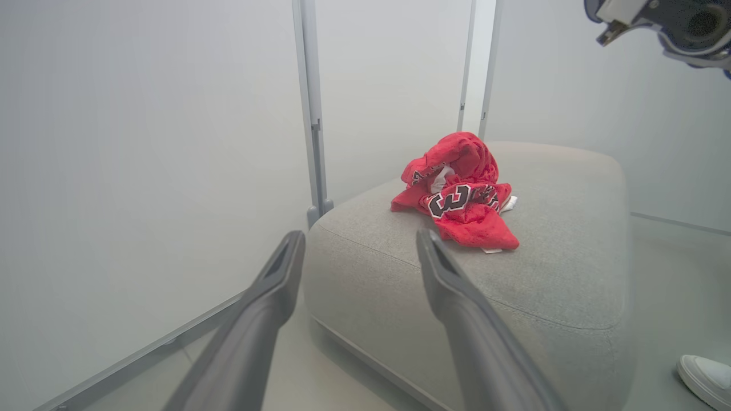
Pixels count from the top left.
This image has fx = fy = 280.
Any idea how far point (558, 119) is from point (381, 76)? I need it in cm. Round it. Spell it out. seventy-four centimetres
Between point (381, 76) and point (465, 167), what's closest to the camera? point (465, 167)
What distance is point (99, 355) from the camera at? I need it in cm. Round it. Spell it out. fifty centimetres
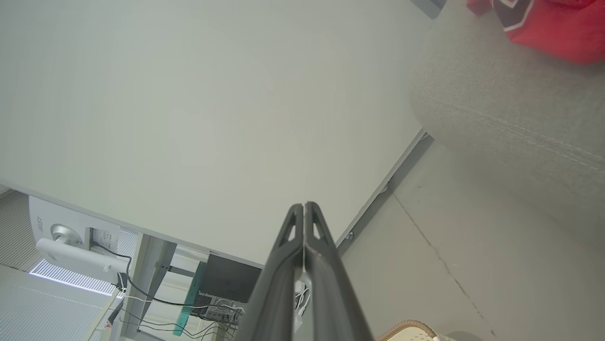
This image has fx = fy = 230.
Any idea how far point (92, 224) is from point (281, 146)? I need it in cm. Round it. Spell it out. eighty-nine centimetres
What distance is point (131, 97) from the camera at? I need it in cm. Round it. Spell it out. fifty-seven centimetres
